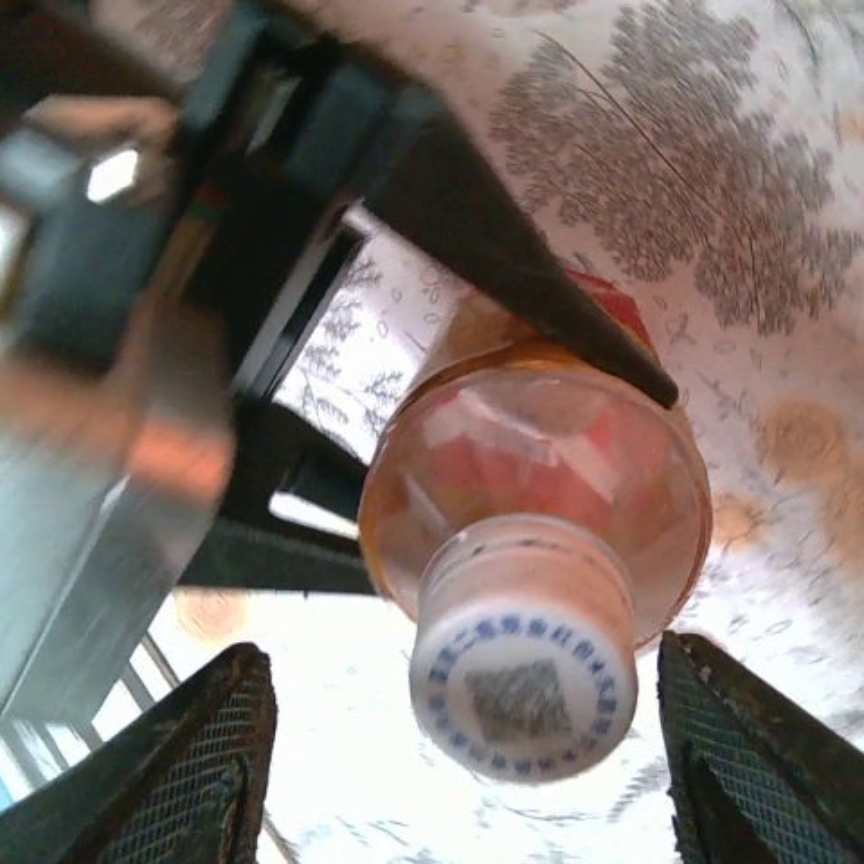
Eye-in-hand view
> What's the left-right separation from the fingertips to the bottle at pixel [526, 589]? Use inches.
0.3 in to the right.
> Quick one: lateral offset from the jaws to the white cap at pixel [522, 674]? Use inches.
0.3 in to the right.
